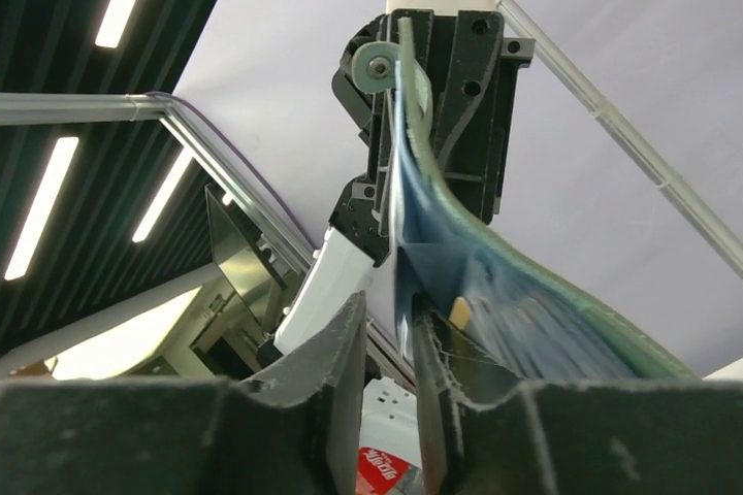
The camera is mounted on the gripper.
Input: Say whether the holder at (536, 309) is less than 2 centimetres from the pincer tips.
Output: No.
